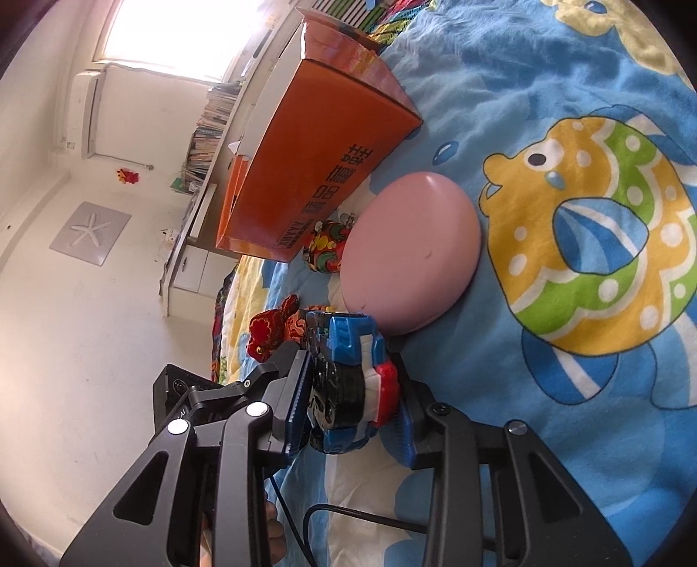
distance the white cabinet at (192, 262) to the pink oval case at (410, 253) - 166.9 centimeters
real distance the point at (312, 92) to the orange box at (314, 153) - 4.7 centimeters
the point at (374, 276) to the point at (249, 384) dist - 10.4 centimeters
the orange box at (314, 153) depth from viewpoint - 16.6 centimeters
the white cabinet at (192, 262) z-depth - 146.9 centimeters
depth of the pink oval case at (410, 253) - 12.3 centimeters
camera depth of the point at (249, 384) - 15.7 centimeters
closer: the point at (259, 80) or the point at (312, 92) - the point at (312, 92)
